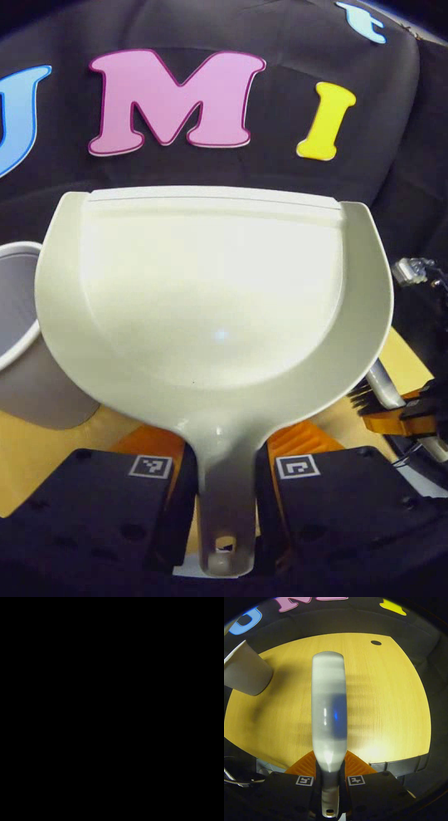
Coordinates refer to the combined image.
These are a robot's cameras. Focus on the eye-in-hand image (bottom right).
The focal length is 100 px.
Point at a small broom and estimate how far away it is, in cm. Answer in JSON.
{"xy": [329, 706], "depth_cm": 9.3}
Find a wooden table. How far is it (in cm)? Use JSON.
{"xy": [392, 706], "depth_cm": 25.4}
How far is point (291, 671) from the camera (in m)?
0.346
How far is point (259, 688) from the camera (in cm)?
34.9
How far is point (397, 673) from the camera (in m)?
0.269
